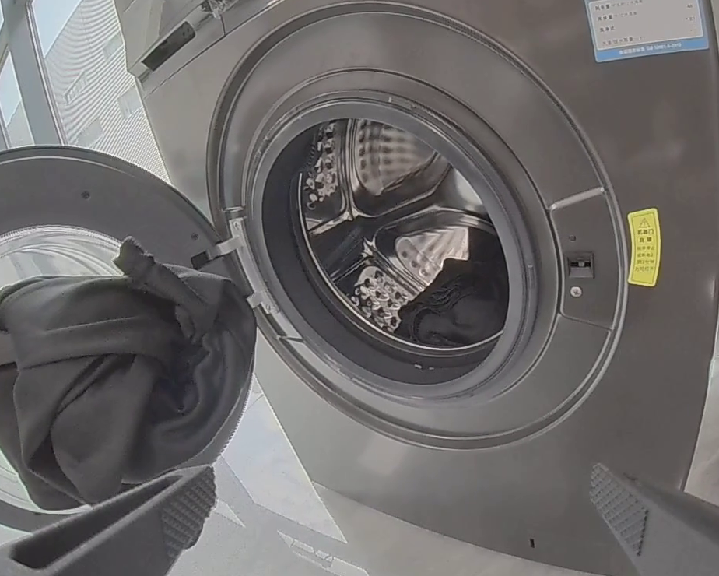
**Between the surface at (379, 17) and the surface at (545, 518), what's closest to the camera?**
surface at (379, 17)

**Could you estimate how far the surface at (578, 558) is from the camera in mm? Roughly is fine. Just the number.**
414

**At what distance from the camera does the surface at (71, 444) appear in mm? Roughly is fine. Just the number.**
171

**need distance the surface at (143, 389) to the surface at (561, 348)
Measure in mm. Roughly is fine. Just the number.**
294

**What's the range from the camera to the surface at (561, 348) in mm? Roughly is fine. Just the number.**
303

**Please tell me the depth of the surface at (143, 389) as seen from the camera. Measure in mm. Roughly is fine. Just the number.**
190

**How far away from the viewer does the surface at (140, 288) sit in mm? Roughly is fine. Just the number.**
199

